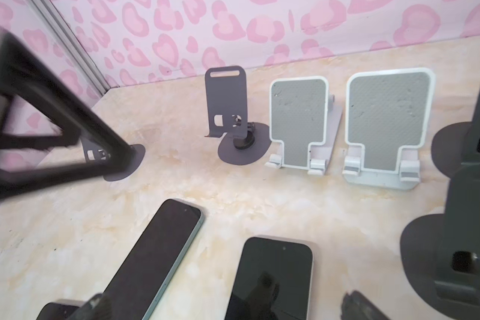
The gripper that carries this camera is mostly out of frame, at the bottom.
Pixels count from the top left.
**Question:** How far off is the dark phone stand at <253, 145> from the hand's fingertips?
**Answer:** 28.7cm.

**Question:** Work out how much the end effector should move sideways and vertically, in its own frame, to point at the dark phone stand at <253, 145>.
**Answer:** Right 4.0cm and down 5.6cm.

